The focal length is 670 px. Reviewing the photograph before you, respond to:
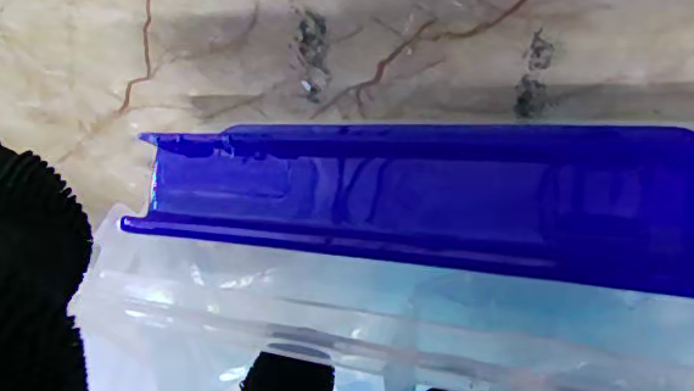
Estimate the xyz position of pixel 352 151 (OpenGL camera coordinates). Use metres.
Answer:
(0.001, 0.009, -0.141)

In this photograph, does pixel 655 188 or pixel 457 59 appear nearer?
pixel 655 188

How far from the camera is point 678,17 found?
121mm

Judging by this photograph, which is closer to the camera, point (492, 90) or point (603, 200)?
point (603, 200)

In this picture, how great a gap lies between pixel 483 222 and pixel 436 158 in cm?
1.7

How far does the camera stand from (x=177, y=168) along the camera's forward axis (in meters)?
0.164

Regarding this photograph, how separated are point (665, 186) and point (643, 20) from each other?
0.035 metres

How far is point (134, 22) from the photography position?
7.00 inches

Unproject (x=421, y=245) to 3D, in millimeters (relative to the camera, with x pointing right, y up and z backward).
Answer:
(14, -10, -127)

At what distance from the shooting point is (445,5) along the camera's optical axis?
13.7cm

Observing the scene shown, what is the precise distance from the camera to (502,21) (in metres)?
0.136

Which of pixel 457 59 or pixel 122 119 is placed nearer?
pixel 457 59

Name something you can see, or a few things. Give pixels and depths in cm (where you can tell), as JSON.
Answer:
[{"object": "blue latch", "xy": [498, 210], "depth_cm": 12.2}, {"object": "film", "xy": [569, 327]}]

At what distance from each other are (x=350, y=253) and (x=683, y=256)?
0.060m

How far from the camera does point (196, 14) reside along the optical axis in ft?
0.545

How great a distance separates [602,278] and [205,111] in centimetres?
13.5

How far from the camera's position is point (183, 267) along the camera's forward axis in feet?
0.525

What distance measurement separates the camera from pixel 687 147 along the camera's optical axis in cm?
10.9
